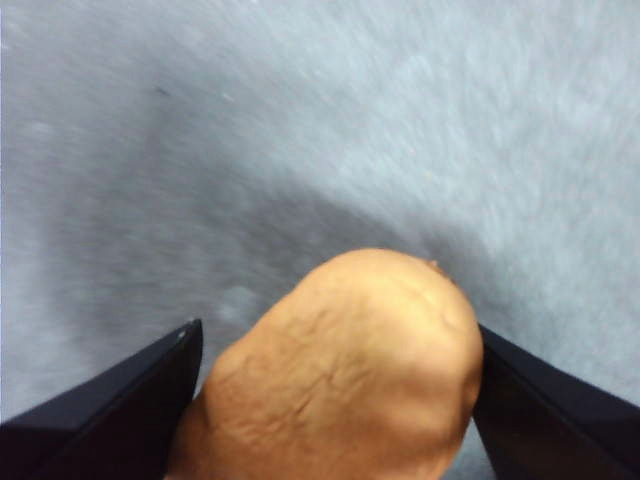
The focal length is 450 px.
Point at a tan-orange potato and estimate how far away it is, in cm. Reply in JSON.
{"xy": [352, 382], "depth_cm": 9.2}
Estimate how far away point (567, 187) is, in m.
0.167
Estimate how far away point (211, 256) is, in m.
0.193
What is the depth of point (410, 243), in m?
0.177
